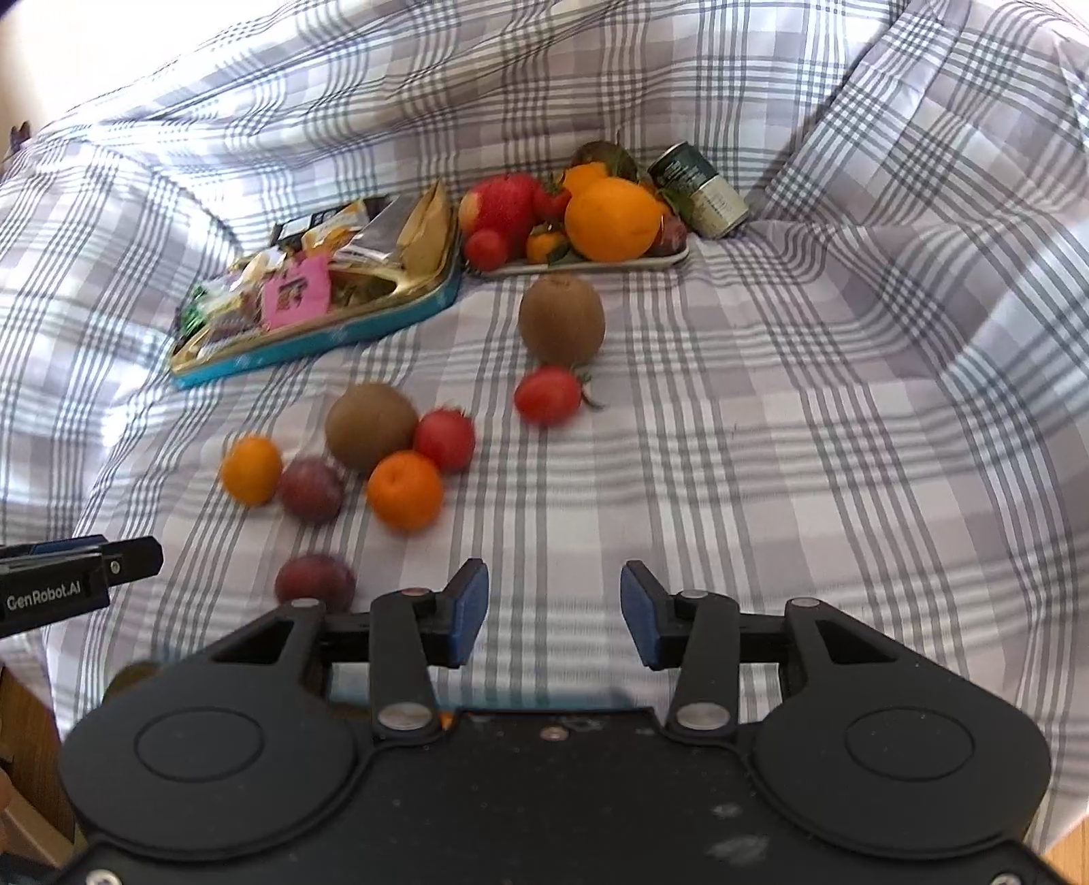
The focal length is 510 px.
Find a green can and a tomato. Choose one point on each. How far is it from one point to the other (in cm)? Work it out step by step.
Green can: at (702, 187), depth ~ 41.2 cm
Tomato: at (548, 395), depth ~ 27.8 cm
Offset across the image ~ 25.4 cm
Depth offset = 41.2 - 27.8 = 13.4 cm
Straight-line distance = sqrt(offset across the image**2 + depth offset**2) = sqrt(25.4**2 + 13.4**2) = 28.7 cm
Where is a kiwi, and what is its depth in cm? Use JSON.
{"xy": [561, 320], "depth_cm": 29.5}
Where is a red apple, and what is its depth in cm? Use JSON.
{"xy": [499, 205], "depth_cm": 37.5}
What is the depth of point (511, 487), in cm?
26.7
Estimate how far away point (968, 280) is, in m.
0.194
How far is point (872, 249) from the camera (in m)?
0.263
